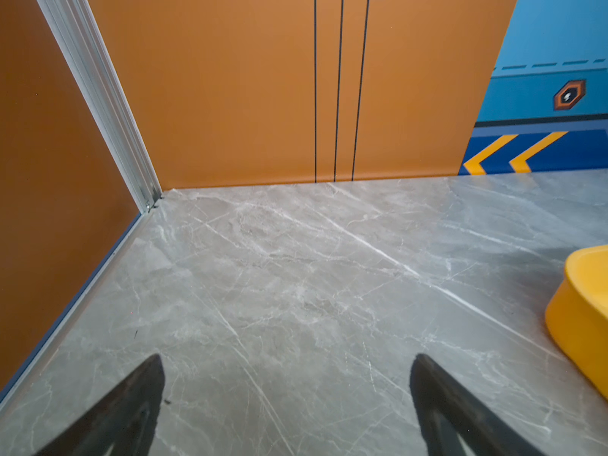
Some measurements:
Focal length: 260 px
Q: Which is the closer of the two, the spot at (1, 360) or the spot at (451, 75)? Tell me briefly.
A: Should be the spot at (1, 360).
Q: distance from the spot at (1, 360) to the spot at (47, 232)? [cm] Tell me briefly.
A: The distance is about 13.7 centimetres.
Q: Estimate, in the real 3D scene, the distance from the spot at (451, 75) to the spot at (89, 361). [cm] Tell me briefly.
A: Approximately 58.3 centimetres.
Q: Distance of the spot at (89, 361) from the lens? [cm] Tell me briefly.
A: It's about 23.5 centimetres away.
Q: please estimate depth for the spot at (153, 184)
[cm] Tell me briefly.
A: It's 48.9 centimetres away.
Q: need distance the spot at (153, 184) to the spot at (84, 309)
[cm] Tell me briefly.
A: approx 27.4 centimetres
